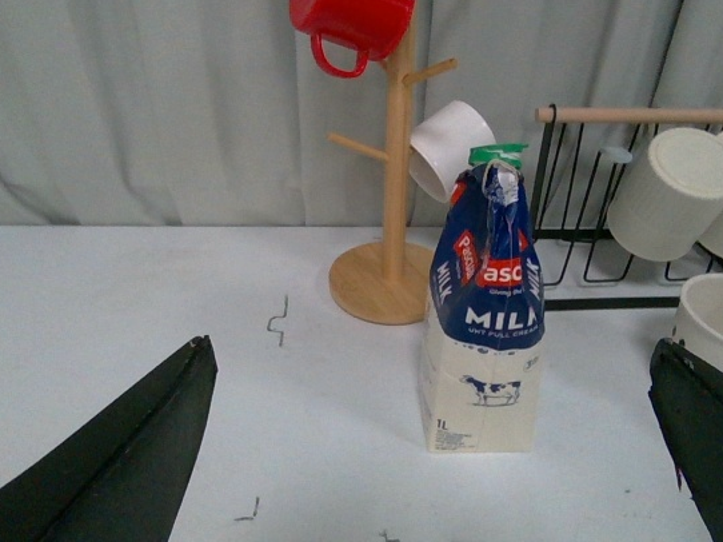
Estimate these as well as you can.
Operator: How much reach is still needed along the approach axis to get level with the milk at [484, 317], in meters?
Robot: around 0.154 m
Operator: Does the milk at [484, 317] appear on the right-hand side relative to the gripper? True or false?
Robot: true
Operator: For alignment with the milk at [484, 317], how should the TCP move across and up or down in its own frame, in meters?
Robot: right: 0.053 m, then down: 0.120 m
